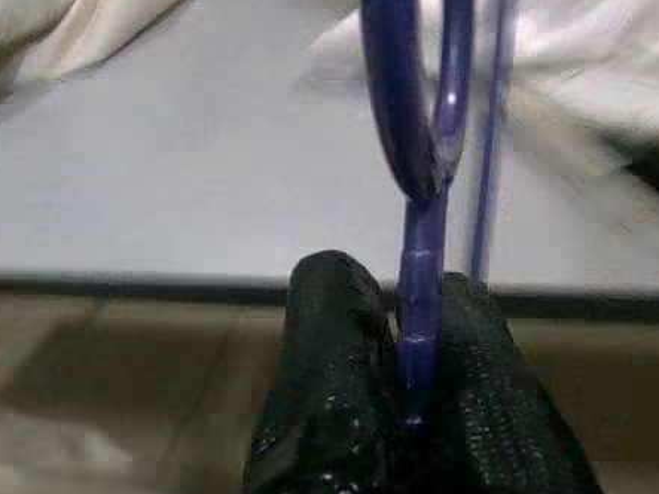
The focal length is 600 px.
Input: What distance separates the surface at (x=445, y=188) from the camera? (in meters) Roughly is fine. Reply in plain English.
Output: From where the picture was taken, the surface at (x=445, y=188) is about 0.07 meters away.
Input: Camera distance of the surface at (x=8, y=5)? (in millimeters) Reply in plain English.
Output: The camera is separated from the surface at (x=8, y=5) by 411 millimeters.
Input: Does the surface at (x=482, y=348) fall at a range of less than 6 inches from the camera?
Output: yes
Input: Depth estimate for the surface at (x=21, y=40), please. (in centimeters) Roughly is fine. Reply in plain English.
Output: The z-distance from the camera to the surface at (x=21, y=40) is 42 centimeters.
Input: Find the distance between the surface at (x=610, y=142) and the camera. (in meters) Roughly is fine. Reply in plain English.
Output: The surface at (x=610, y=142) sits 0.19 meters from the camera.
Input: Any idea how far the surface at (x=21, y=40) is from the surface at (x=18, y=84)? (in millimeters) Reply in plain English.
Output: The real-world distance between the surface at (x=21, y=40) and the surface at (x=18, y=84) is approximately 29 millimeters.
